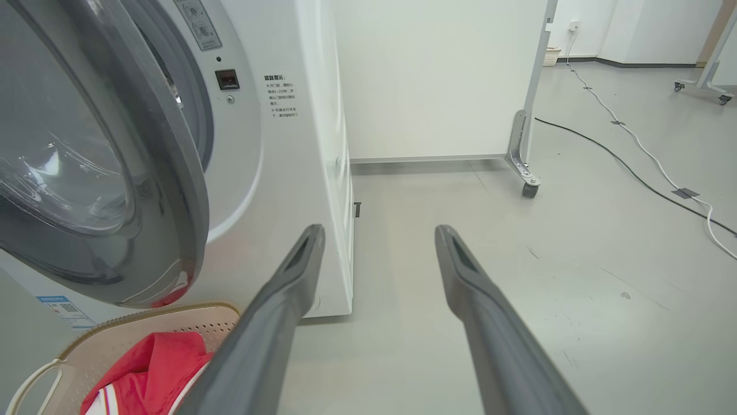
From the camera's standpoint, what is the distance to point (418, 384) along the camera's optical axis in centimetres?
46.9

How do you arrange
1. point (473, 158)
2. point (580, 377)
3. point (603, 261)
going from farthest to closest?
point (473, 158)
point (603, 261)
point (580, 377)

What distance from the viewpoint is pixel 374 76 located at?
31.72 inches

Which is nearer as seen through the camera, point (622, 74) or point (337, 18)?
point (337, 18)

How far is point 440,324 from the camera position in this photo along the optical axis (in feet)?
1.82

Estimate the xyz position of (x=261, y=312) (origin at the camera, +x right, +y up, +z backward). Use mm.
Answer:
(-27, -21, -71)

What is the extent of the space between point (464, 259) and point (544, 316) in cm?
58.4

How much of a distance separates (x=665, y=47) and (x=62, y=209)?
364.9cm

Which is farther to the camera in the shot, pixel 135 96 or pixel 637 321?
pixel 637 321

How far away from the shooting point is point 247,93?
31.1 cm

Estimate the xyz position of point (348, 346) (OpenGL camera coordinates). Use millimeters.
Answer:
(-36, -222, -529)

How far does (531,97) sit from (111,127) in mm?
999

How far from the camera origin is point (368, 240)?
2.517ft

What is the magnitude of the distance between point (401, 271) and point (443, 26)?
64.3 cm

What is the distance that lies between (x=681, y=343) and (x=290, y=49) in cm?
79.2

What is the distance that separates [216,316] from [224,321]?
0.048 feet

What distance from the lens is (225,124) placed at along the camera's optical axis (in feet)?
1.09

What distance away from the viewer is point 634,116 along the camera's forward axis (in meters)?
1.41

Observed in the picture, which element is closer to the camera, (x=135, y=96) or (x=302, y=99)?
(x=135, y=96)

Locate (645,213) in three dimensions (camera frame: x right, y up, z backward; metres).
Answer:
(0.812, 0.041, -0.794)

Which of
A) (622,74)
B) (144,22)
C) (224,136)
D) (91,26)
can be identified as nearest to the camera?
(91,26)

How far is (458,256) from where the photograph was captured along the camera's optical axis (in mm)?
98

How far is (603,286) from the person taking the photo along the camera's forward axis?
60.5cm
